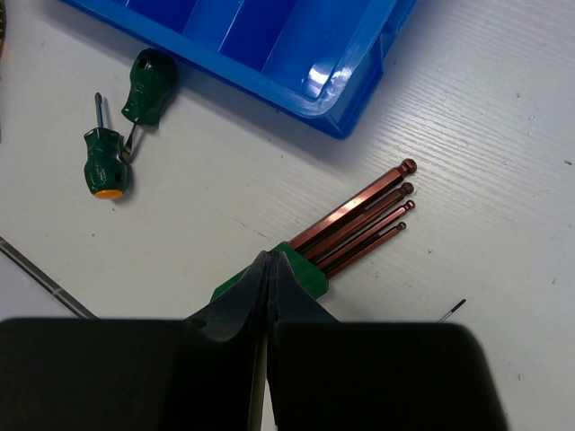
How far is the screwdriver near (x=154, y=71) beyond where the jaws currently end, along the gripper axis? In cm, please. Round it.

18 centimetres

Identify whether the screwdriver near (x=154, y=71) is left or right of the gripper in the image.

Left

